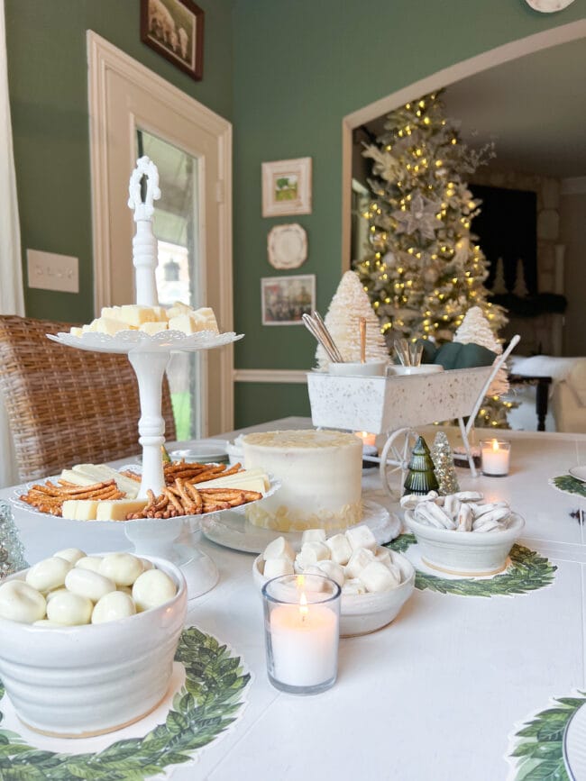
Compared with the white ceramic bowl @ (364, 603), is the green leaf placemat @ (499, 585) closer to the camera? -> no
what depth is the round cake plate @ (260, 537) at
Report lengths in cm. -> 107.3 centimetres
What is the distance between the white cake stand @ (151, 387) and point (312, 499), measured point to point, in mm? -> 268 millimetres
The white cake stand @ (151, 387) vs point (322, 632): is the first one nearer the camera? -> no
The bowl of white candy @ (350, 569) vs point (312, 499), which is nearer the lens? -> the bowl of white candy @ (350, 569)
